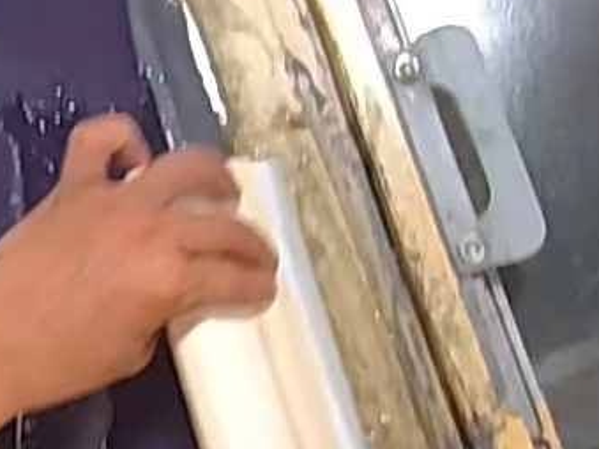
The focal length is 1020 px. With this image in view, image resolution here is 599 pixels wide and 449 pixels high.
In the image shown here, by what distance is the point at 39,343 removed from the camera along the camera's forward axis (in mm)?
400

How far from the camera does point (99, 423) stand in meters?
0.552

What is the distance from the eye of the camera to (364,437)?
54.3 cm

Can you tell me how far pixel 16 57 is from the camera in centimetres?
56.4

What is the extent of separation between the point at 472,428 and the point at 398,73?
0.598 ft

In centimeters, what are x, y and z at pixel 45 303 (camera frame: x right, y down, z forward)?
(-10.0, 3.1, 40.2)

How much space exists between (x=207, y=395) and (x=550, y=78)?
0.255 metres

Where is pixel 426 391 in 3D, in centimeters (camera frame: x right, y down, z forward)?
(6.6, 8.7, 54.5)

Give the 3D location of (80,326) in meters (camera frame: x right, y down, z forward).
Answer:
(-0.087, 0.040, 0.405)

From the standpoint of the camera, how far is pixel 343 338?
55.2cm

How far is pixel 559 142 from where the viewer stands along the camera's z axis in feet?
1.805

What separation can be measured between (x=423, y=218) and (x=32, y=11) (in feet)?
0.810

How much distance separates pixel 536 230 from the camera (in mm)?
491

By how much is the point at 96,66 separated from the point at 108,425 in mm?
196

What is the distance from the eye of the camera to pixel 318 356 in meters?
0.525

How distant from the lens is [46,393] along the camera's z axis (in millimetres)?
407

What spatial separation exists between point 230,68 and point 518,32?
158 millimetres
